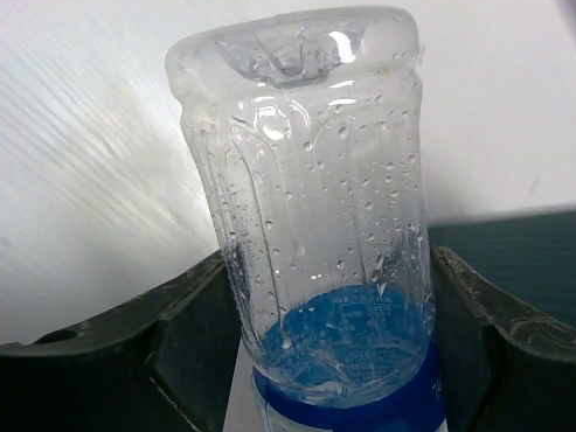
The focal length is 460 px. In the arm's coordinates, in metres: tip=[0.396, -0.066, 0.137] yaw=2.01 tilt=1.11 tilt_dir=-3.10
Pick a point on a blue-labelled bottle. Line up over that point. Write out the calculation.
Blue-labelled bottle: at (349, 280)
Where the gripper would land: (339, 255)
Gap right in the image ≈ -0.010 m (measured parallel to the ground, though from here the point appears right of the landing spot)
Gap up in the image ≈ -0.006 m
Image right, in the arm's axes = (cos(yaw), sin(yaw)) = (cos(2.01), sin(2.01)) = (-0.425, 0.905)
Image up, in the arm's axes = (-sin(yaw), cos(yaw)) = (-0.905, -0.425)
Move = gap right · image right + gap up · image up = -0.010 · (-0.425, 0.905) + (-0.006) · (-0.905, -0.425) = (0.010, -0.007) m
Target = tip + move = (0.396, -0.066) + (0.010, -0.007) = (0.406, -0.073) m
Distance to move = √(0.010² + (-0.007)²) = 0.012 m
Lined up before the move (within 0.02 m)? 0.012 < 0.02, so yes
